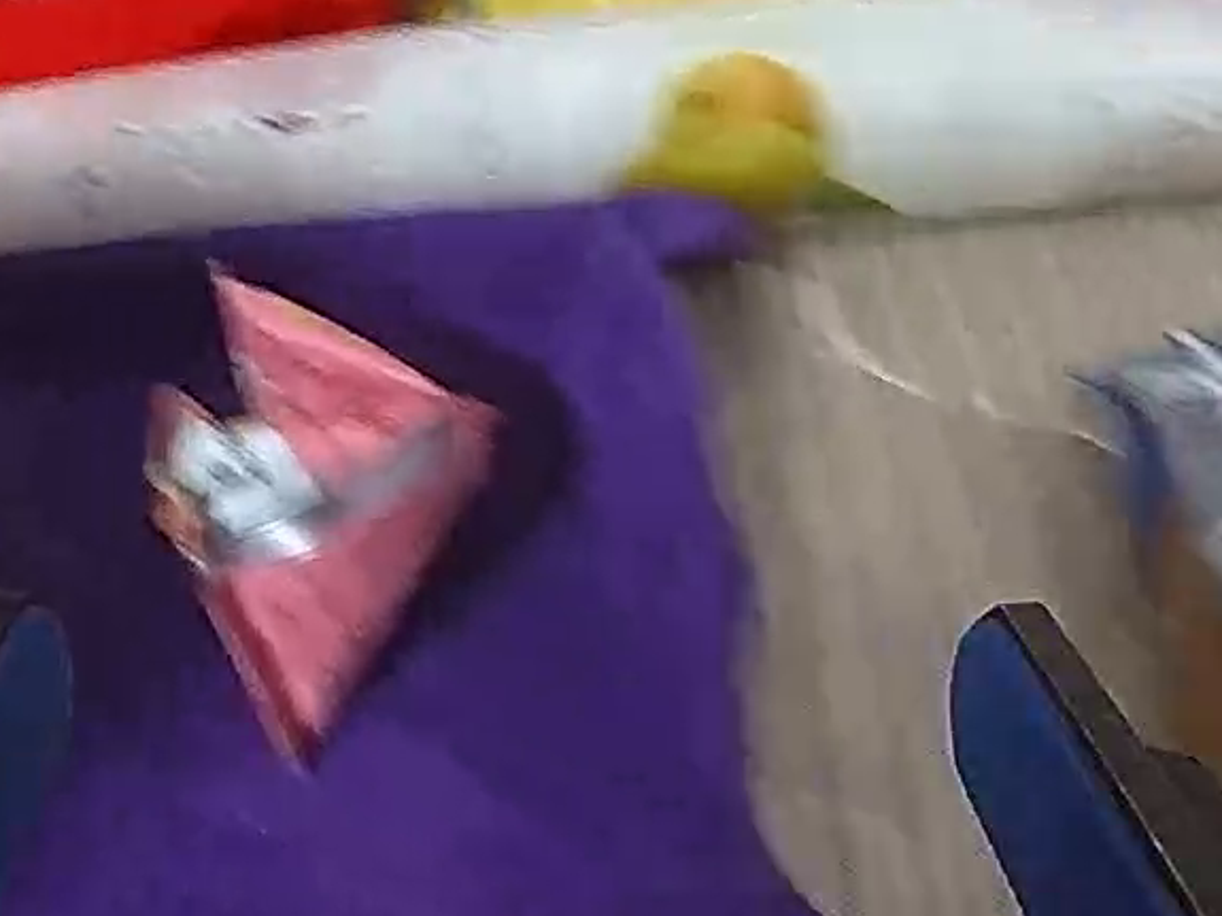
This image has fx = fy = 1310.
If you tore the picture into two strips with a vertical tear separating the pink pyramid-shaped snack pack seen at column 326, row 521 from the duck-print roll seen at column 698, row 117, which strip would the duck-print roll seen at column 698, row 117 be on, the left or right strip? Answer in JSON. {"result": "right"}
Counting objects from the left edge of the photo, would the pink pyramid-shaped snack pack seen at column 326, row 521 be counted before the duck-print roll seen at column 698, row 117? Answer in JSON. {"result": "yes"}
